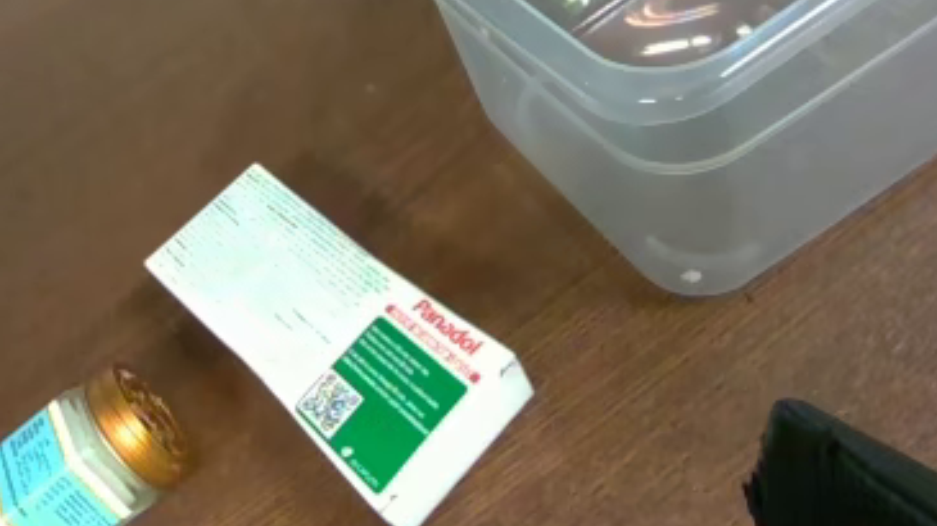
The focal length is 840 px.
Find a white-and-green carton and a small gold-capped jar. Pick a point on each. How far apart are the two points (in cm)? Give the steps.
White-and-green carton: pixel (342, 342), depth ≈ 22.6 cm
Small gold-capped jar: pixel (70, 458), depth ≈ 22.2 cm
Gap in the image plane ≈ 7.9 cm
Depth gap = 22.6 − 22.2 = 0.4 cm
Distance = √(gap in the image plane² + depth gap²) = √(7.9² + 0.4²) = 7.9 cm
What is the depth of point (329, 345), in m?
0.227
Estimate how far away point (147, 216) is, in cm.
33.1
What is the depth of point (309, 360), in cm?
22.6
